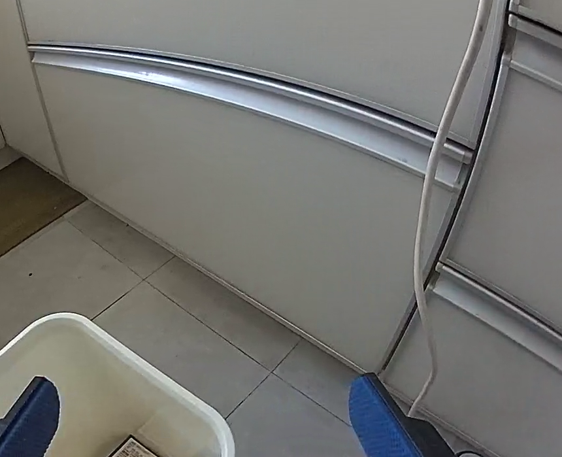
<question>Can you measure pixel (279,57) to pixel (123,455) (metres)?</question>
<answer>0.490 meters</answer>
<question>Can you measure pixel (67,135) to pixel (46,282) (metres)?</question>
<answer>0.293 meters</answer>
<question>Can you measure pixel (409,9) to pixel (297,306) (metres)?</question>
<answer>0.374 meters</answer>
